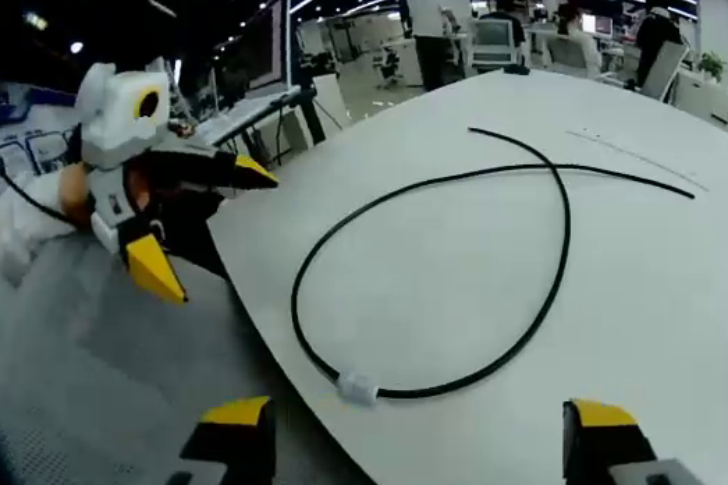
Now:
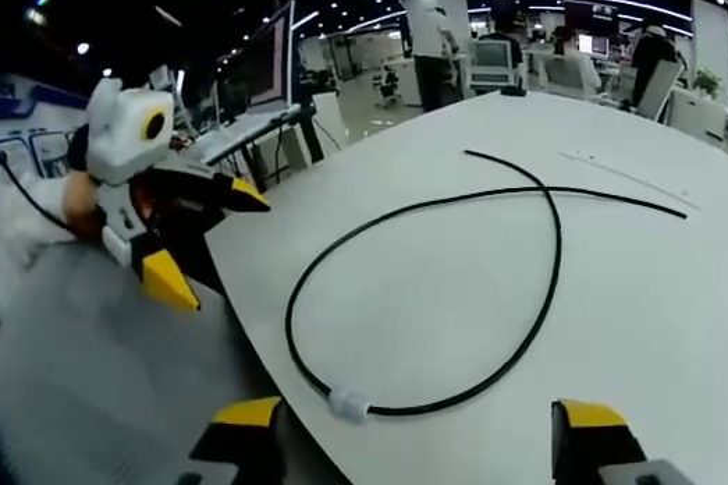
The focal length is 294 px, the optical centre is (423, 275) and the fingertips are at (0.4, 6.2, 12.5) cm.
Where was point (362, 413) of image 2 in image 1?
[372, 397]
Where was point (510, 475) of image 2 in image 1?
[520, 461]
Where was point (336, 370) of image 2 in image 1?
[343, 351]
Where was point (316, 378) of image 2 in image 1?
[324, 362]
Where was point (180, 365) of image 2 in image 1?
[179, 358]
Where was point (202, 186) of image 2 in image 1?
[203, 165]
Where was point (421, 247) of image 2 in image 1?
[427, 225]
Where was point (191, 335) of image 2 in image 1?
[191, 325]
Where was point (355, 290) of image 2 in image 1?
[361, 270]
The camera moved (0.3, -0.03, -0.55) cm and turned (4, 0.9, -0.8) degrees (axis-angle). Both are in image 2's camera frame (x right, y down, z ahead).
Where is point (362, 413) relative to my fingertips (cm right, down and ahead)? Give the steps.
Match in image 1: (372, 397)
Lens distortion: too large to triangulate
Estimated depth ≈ 19.5 cm
Right of the camera ≈ -4.4 cm
Down from the camera ≈ 10.2 cm
From the fingertips = (right, down, depth) − fingertips = (-4.4, 10.2, 19.5) − (0.4, 6.2, 12.5) = (-4.8, 4.0, 7.0) cm
Between the fingers? no
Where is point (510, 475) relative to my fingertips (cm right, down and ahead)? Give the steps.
Match in image 1: (520, 461)
Lens distortion: too large to triangulate
Estimated depth ≈ 15.7 cm
Right of the camera ≈ 5.8 cm
Down from the camera ≈ 13.5 cm
From the fingertips = (right, down, depth) − fingertips = (5.8, 13.5, 15.7) − (0.4, 6.2, 12.5) = (5.4, 7.3, 3.2) cm
Between the fingers? no
